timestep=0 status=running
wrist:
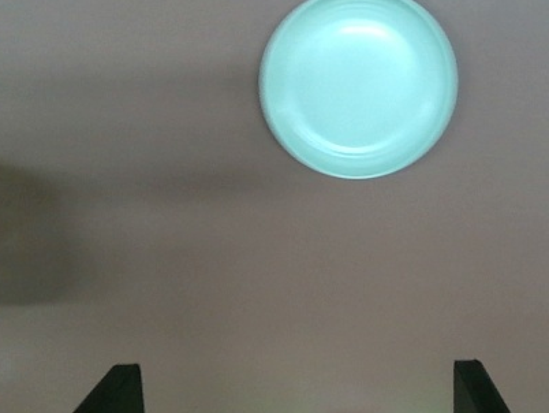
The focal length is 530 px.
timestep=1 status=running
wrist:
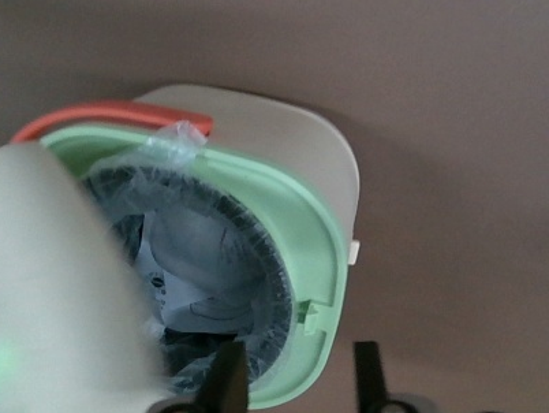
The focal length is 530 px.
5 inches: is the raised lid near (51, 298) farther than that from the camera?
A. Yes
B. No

A. Yes

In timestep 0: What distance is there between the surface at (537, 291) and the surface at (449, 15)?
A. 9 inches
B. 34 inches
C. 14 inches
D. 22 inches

C. 14 inches

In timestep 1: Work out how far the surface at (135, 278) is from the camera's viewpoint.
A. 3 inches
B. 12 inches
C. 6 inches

B. 12 inches

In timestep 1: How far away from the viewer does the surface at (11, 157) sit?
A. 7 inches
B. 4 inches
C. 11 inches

C. 11 inches

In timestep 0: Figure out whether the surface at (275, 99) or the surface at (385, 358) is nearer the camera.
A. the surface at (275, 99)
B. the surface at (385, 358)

A. the surface at (275, 99)

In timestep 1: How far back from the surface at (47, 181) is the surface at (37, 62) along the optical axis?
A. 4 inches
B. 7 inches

B. 7 inches

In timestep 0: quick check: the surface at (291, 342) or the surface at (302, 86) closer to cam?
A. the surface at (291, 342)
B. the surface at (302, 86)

B. the surface at (302, 86)

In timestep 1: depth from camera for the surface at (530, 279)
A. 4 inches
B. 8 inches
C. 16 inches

C. 16 inches

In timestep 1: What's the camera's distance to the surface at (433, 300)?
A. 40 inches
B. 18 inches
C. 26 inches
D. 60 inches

B. 18 inches

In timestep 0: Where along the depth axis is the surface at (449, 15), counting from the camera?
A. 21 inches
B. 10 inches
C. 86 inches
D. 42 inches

A. 21 inches

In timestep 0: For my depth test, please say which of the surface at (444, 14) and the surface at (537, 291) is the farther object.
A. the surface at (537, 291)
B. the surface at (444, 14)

A. the surface at (537, 291)

